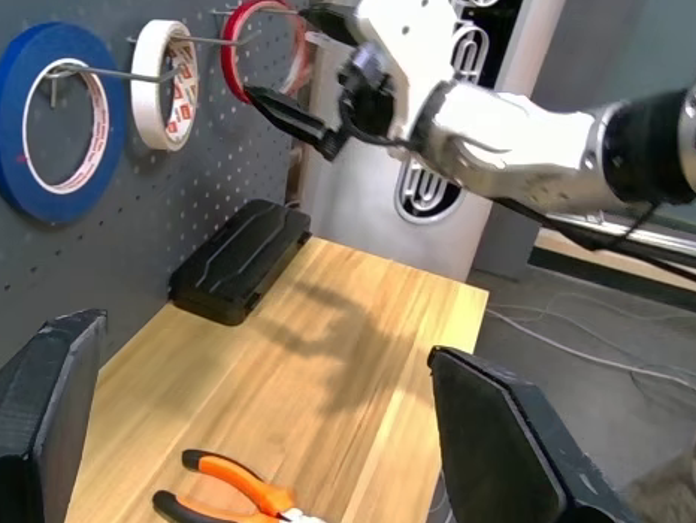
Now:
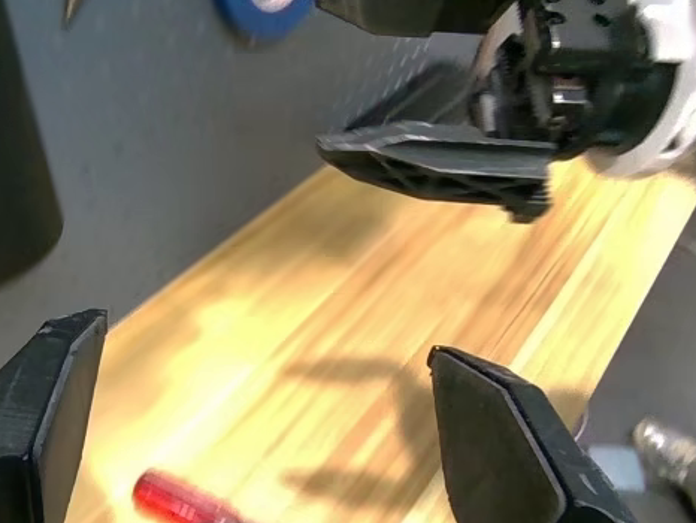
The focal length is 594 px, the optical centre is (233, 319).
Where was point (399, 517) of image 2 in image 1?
out of view
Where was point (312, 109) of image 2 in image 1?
[131, 268]
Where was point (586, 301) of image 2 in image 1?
[410, 416]
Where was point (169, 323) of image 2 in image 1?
hidden
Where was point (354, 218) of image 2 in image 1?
[190, 364]
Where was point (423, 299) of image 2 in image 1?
[263, 440]
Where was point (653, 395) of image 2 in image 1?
hidden
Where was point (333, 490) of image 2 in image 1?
out of view
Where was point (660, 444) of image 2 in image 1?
hidden
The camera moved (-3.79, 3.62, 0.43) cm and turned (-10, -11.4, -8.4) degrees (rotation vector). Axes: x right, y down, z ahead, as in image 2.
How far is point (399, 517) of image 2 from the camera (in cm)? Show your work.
In image 1: out of view, so can't triangulate
Estimated depth ≈ 33.3 cm
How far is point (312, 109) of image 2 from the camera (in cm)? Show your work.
In image 1: (131, 268)
Lens distortion: small
With the camera's turn undone = (131, 268) rotated by (10, 11.4, 8.4) degrees = (265, 156)
Parallax in x = 265 - 312 = -47 px
Pixels from centre = 265 - 233 = 32 px
Depth = (focal length · move right - pixels from centre · move ahead) / parallax = (594 · (-3.79) - 32 · 0.43) / (-47) = (-2251.26 - 13.76) / (-47) = -2265.02 / (-47) = 48.2 cm
